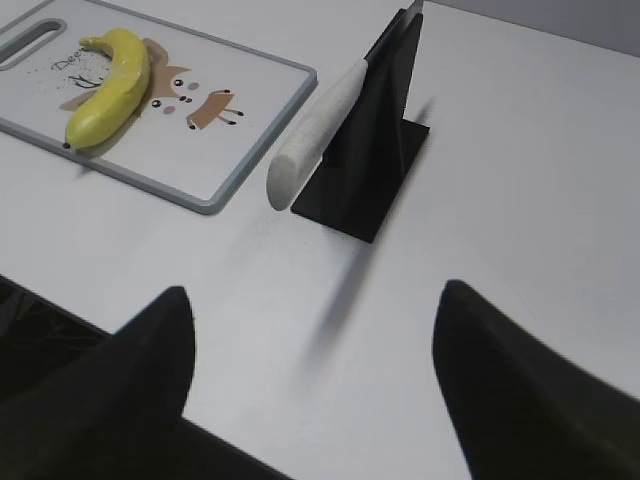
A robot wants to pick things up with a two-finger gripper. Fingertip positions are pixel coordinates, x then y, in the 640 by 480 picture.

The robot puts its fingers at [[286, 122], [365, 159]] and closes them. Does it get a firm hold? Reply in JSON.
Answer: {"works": true}

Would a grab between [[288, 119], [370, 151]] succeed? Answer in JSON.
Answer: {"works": true}

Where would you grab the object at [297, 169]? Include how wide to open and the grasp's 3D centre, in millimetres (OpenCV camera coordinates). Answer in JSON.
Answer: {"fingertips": [[312, 89], [362, 171]], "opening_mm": 83, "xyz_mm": [9, -61, 321]}

